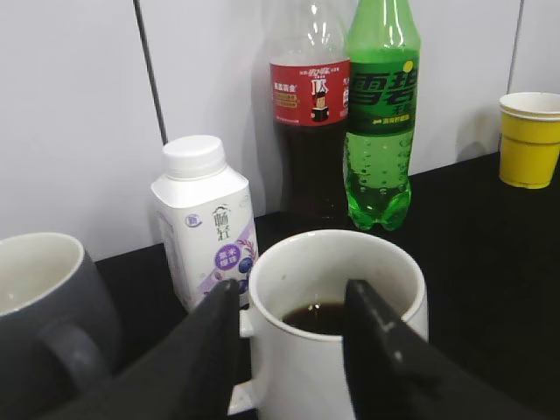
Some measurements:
Looking at this photo, what's the depth of the spot at pixel (38, 132) in cm?
=> 33
For my depth test, please say which of the spot at pixel (103, 230) and the spot at pixel (419, 185) is the farther object.
=> spot at pixel (419, 185)
Tell me the distance between the camera and the spot at pixel (72, 178). In cm, please.
=> 35
What distance is the spot at pixel (253, 40) from the camera at in cm?
=> 36
how far away is the spot at pixel (289, 91) from the camera in this shot
In cm, please.
=> 32
From this vantage point, how far off is the spot at pixel (142, 136) in cm?
=> 36
Work out how far the spot at pixel (253, 40) is from the spot at pixel (142, 136). In cm, please.
=> 12
